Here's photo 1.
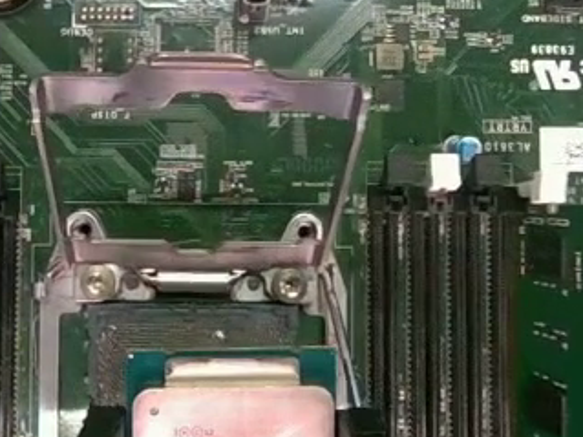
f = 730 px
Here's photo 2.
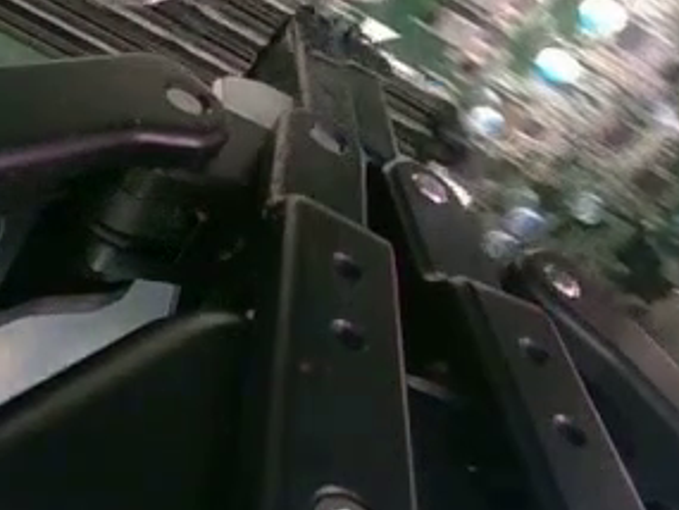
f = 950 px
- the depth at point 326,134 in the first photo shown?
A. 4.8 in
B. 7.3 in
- B
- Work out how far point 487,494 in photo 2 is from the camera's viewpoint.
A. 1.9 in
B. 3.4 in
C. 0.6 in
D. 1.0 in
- B
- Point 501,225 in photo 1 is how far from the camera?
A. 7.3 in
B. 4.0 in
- A
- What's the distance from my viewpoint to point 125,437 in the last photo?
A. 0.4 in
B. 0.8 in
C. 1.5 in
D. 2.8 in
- D
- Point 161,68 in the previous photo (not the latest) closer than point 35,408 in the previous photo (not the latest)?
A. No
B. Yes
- B
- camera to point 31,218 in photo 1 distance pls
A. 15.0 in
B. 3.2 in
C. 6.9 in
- C
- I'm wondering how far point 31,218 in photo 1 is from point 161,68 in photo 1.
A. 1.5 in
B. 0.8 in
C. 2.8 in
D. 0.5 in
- C
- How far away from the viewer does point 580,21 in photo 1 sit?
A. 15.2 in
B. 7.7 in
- B
